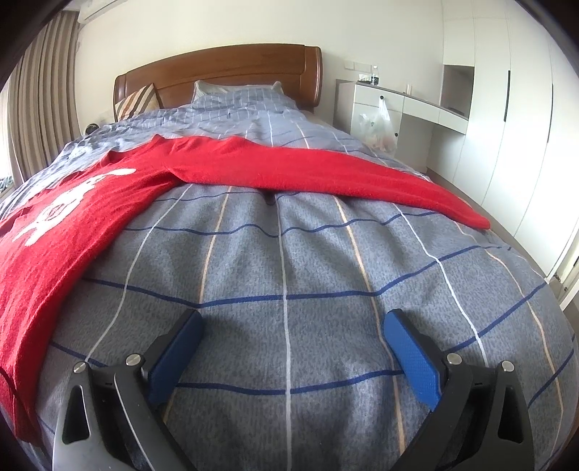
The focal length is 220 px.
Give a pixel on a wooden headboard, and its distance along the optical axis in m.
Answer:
(224, 73), 1.224 m

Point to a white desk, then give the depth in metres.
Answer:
[409,105], 1.226 metres

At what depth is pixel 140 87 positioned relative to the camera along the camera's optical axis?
113.0cm

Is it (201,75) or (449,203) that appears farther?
(201,75)

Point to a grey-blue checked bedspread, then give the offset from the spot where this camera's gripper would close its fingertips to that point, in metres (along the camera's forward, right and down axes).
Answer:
[290, 261], offset (-0.006, -0.003, -0.030)

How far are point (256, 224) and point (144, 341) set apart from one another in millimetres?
99

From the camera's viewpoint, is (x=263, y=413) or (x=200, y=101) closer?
(x=263, y=413)

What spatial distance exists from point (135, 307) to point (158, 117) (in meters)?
1.387

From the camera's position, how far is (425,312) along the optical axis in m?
0.090

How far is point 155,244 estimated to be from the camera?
5.01 inches

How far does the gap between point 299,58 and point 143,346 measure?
6.243 ft

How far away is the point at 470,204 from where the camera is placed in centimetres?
146.6

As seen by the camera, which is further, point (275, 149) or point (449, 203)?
point (275, 149)

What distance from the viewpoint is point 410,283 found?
0.103m

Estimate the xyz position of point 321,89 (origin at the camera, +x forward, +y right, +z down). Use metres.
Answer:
(1.513, 0.238, -1.334)

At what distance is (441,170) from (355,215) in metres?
2.315

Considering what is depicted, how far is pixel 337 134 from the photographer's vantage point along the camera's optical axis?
1.024 feet

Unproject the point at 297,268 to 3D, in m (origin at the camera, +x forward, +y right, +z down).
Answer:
(0.119, 0.002, 0.010)

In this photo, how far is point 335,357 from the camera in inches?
3.19

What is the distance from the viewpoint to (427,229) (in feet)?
0.448
